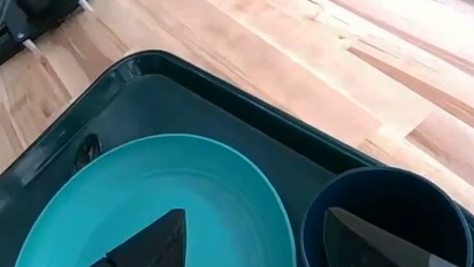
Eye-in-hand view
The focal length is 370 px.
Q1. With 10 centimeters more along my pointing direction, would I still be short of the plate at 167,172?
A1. yes

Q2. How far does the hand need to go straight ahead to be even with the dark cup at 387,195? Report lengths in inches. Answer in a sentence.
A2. Along the gripper's pointing direction, the dark cup at 387,195 lies ahead of the fingertips by 3.9 inches.

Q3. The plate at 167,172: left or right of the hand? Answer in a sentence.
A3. In the photo, the plate at 167,172 is found to the left of the gripper.

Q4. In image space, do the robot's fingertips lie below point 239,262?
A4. No.

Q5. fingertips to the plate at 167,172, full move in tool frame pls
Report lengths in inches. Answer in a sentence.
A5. The TCP reaches the plate at 167,172 after a tool-frame translation of 2.6 inches left, 3.2 inches down and 9.4 inches forward.

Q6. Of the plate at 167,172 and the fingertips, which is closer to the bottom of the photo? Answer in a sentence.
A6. The fingertips are nearer the bottom of the photo than the plate at 167,172.

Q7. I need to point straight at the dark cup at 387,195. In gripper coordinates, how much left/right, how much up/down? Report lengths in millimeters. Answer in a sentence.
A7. The alignment correction needed for the dark cup at 387,195 in the tool frame is 83 millimeters right and 39 millimeters down.

